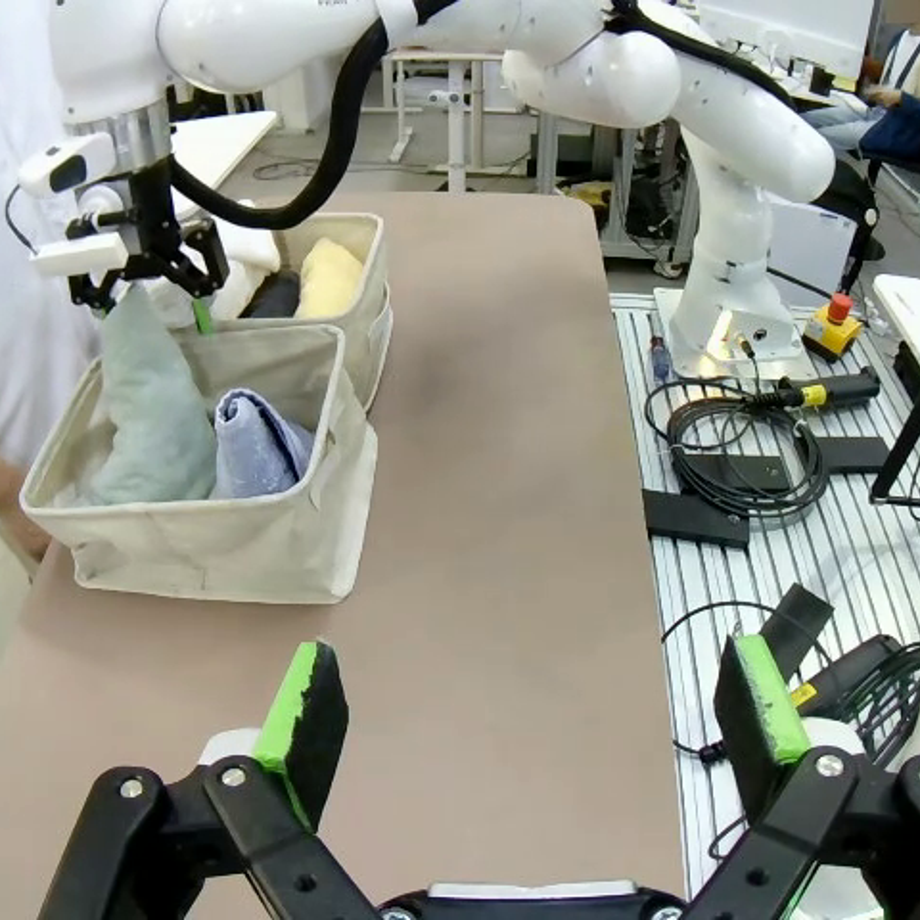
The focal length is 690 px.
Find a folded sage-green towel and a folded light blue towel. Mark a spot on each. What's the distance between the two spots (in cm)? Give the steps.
Folded sage-green towel: at (152, 413), depth ≈ 55.7 cm
Folded light blue towel: at (263, 437), depth ≈ 46.7 cm
Difference across the image ≈ 14.6 cm
Depth difference = 55.7 - 46.7 = 9.0 cm
Straight-line distance = sqrt(difference across the image^2 + depth difference^2) = sqrt(14.6^2 + 9.0^2) = 17.2 cm
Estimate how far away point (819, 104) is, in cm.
209.8
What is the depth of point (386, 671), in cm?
53.4
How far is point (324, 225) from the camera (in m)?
0.78
